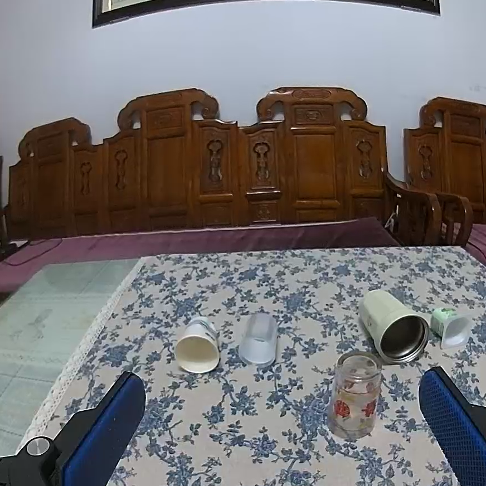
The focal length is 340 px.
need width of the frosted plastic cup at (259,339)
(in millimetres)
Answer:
56 mm
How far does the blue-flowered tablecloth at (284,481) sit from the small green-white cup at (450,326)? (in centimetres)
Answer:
38.8 cm
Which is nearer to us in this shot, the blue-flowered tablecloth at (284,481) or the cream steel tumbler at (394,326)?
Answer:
the blue-flowered tablecloth
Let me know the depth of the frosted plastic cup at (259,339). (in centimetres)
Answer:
53.7 cm
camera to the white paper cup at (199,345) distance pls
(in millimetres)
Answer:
514 mm
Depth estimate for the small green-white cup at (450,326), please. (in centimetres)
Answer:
55.1 cm
